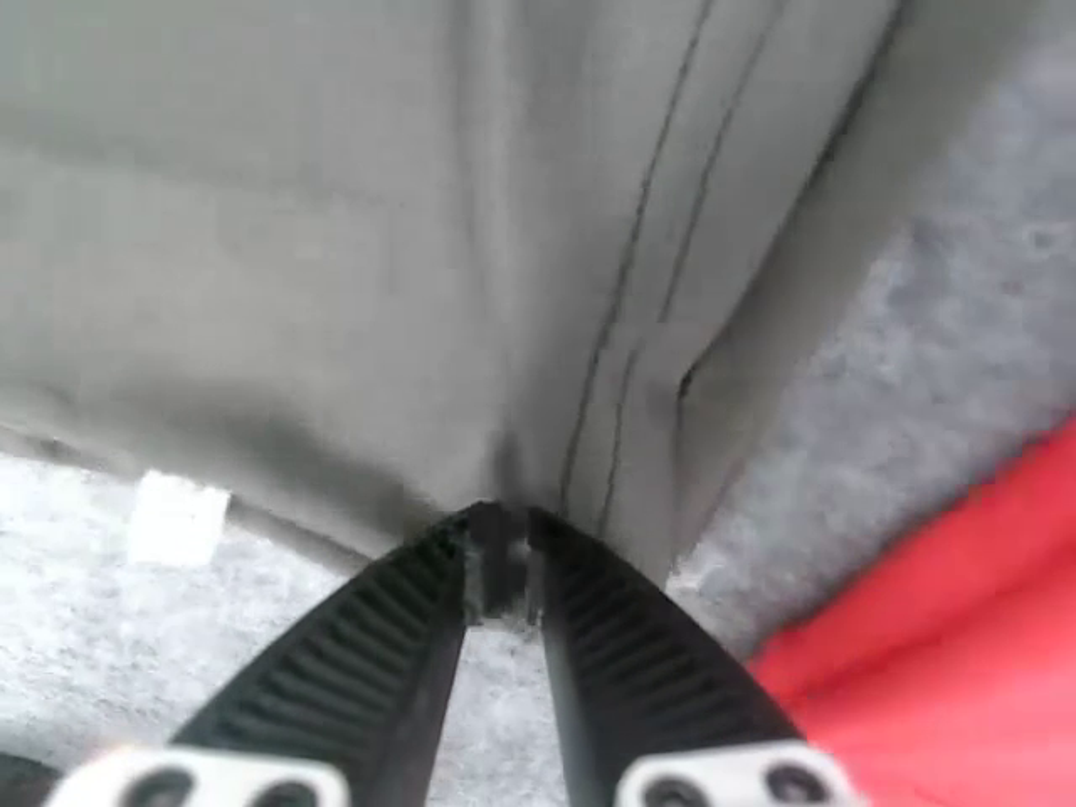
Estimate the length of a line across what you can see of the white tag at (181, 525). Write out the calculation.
Real size ≈ 1.9 cm
Edges: (133, 513), (219, 535)
Size in pixels = √((219 - 133)² + (535 - 513)²) = 89 px
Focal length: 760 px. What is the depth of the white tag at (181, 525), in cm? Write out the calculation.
Depth = focal length · real size / size in pixels = 760 · 1.9 / 89 = 16.2 cm
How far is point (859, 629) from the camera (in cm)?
12.6
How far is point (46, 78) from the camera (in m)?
0.104
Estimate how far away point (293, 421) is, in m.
0.135
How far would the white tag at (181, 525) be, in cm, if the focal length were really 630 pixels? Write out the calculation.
Depth = focal length · real size / size in pixels = 630 · 1.9 / 89 = 13.4 cm
